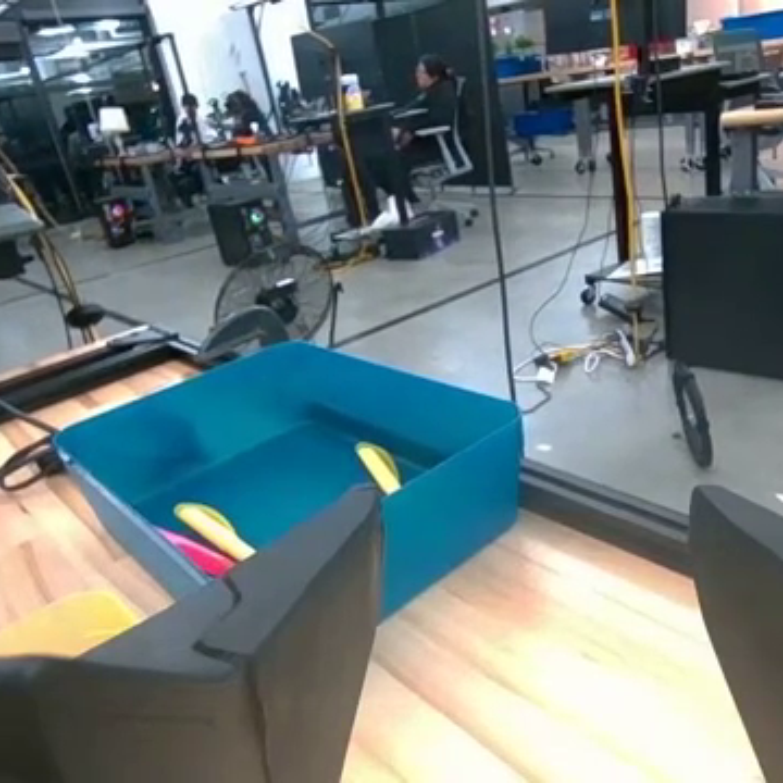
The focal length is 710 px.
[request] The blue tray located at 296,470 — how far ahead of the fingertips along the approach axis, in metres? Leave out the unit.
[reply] 0.358
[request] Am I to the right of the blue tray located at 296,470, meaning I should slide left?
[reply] Yes.
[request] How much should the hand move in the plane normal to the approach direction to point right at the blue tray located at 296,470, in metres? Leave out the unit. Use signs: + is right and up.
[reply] (-0.138, -0.171)
